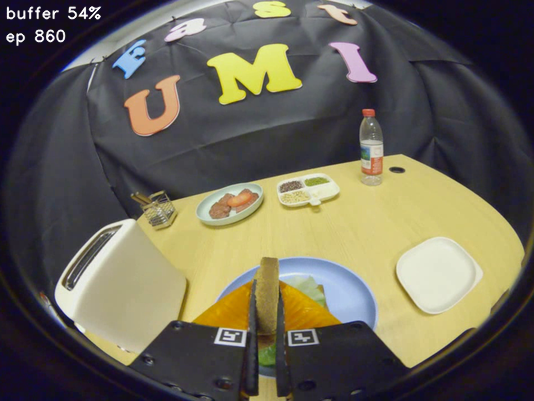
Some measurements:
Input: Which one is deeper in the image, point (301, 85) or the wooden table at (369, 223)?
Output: Point (301, 85)
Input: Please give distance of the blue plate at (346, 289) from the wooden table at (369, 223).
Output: 180 mm
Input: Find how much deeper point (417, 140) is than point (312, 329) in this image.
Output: 585 mm
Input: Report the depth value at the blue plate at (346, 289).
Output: 186 mm
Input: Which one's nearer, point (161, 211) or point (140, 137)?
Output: Point (161, 211)
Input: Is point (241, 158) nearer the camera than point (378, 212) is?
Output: No
